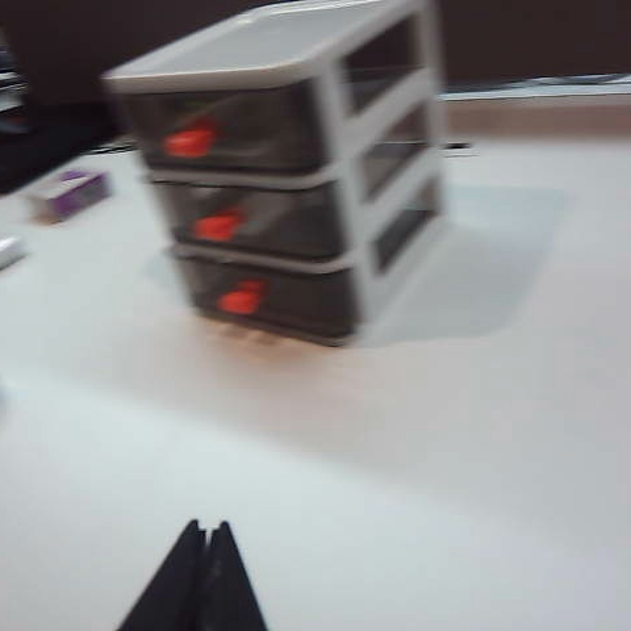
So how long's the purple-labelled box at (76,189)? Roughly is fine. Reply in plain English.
Roughly 8 cm at its longest.
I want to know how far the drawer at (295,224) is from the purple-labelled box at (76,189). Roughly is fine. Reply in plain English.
Somewhere around 37 cm.
